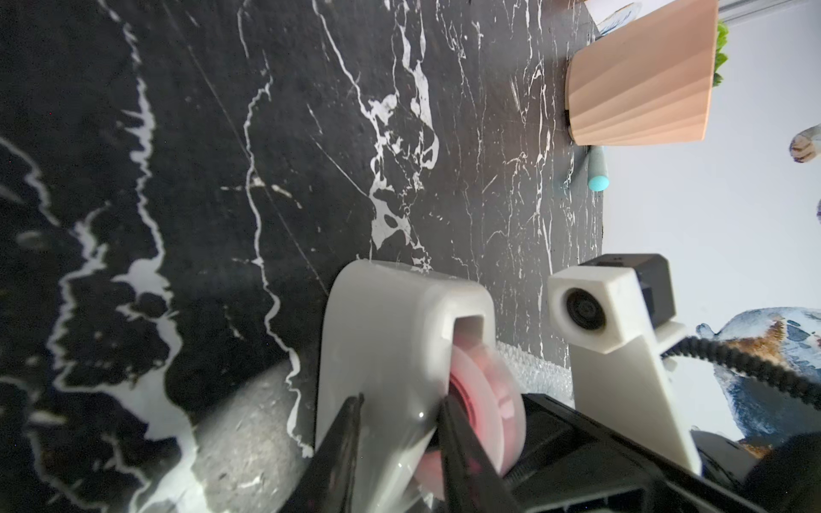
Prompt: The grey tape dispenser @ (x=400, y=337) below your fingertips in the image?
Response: no

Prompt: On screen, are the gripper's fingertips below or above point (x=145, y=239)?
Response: below

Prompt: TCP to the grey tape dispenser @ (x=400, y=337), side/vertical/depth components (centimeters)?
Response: 0.0 cm left; 2.5 cm up; 0.6 cm forward

